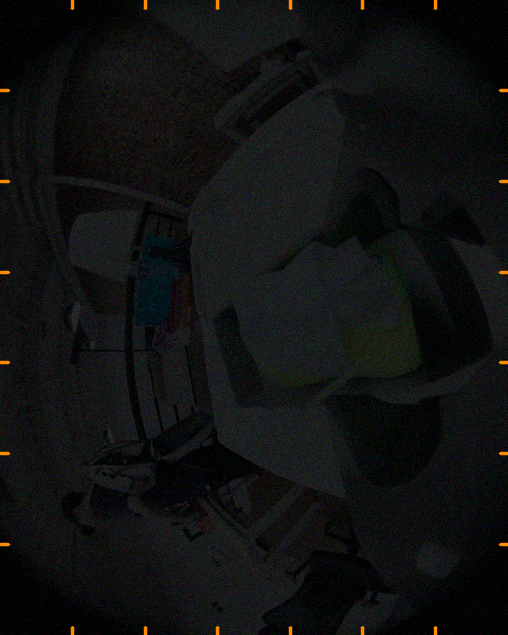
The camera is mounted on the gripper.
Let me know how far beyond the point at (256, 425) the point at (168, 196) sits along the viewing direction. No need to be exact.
1251 mm.
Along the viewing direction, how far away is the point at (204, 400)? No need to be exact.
377 mm.
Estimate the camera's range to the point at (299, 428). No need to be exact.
175 mm.
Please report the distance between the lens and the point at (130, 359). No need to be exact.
1126 mm.
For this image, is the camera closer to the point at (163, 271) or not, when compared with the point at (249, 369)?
No.
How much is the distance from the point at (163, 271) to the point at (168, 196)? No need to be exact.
1835 mm.
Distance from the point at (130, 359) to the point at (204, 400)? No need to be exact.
1253 mm.
